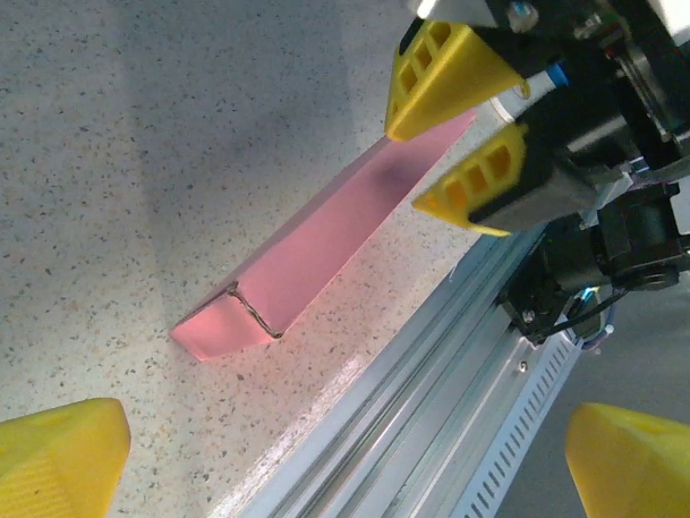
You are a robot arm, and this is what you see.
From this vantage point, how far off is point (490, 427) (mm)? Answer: 396 millimetres
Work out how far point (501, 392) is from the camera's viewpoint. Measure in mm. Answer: 415 millimetres
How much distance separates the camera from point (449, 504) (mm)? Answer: 352 millimetres
